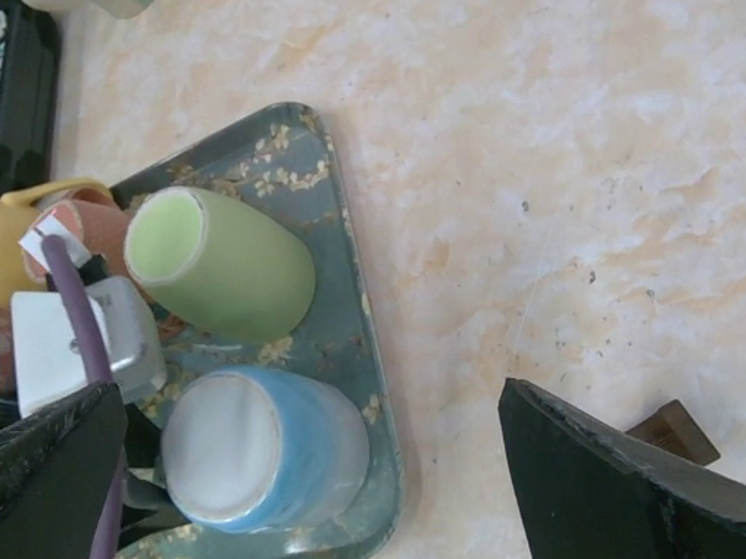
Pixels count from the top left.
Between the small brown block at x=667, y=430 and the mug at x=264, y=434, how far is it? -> 18.4 cm.
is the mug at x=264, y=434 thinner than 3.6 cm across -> No.
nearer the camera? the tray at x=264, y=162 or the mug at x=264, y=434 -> The mug.
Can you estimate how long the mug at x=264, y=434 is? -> 11.3 cm.
